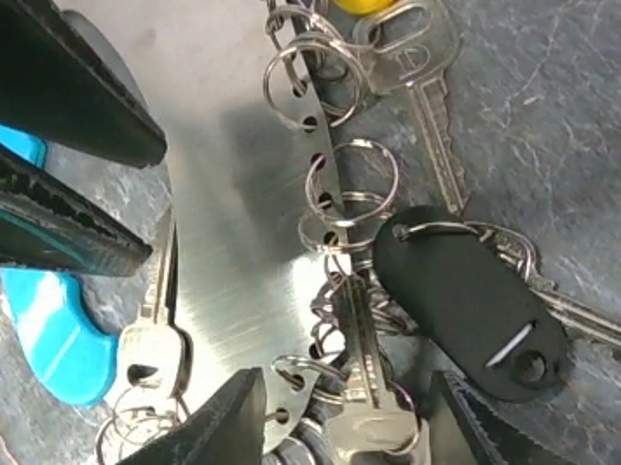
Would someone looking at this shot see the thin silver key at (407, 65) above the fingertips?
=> Yes.
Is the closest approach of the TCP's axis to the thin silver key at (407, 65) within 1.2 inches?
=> No.
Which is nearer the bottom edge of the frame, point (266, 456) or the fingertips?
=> Point (266, 456).
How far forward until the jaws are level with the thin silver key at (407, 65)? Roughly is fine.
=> 6 centimeters.
